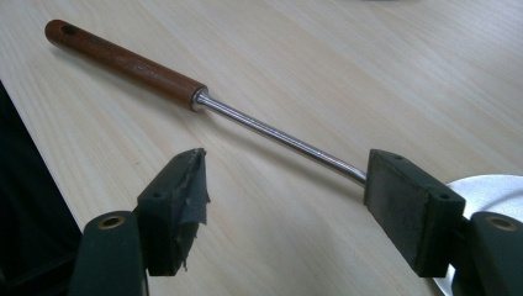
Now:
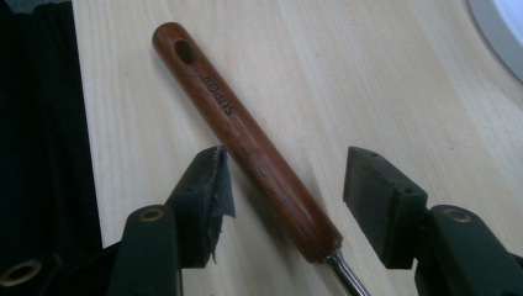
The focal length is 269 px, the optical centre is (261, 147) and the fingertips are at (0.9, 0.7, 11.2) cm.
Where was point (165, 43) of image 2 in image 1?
[54, 30]
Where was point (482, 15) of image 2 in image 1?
out of view
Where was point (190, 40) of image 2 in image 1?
[71, 25]
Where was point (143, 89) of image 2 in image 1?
[51, 70]
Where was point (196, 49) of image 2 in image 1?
[77, 28]
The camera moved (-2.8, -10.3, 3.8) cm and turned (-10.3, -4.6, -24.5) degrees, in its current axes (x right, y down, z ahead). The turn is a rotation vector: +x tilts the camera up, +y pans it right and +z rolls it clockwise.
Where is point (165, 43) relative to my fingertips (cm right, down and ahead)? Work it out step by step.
Match in image 1: (54, 30)
Lens distortion: small
Corrected for the turn = (54, 30) rotated by (10.3, 4.6, 24.5) degrees = (143, -104)
Parallax in y = -104 - 43 = -147 px
Pixels from centre = -104 - 147 = -251 px
Depth = (focal length × move down - pixels from centre × move ahead) / parallax = (269 × (-10.3) - (-251) × 3.8) / (-147) = (-2770.7 - (-953.8)) / (-147) = -1816.9 / (-147) = 12.4 cm
Right of the camera = (x - centre x) × depth / focal length = (165 - 261) × 12.4 / 269 = -4.4 cm
Down from the camera = (y - centre y) × depth / focal length = (43 - 147) × 12.4 / 269 = -4.8 cm
From the fingertips = (right, down, depth) - fingertips = (-4.4, -4.8, 12.4) - (0.9, 0.7, 11.2) = (-5.3, -5.5, 1.2) cm
Between the fingers? no
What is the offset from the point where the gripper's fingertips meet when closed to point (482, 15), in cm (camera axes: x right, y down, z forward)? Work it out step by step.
Match in image 1: out of view, so can't triangulate
Depth by eye ≈ 16.0 cm
Right of the camera ≈ 13.3 cm
Down from the camera ≈ -7.9 cm
From the fingertips = (right, down, depth) - fingertips = (13.3, -7.9, 16.0) - (0.9, 0.7, 11.2) = (12.4, -8.6, 4.8) cm
Between the fingers? no
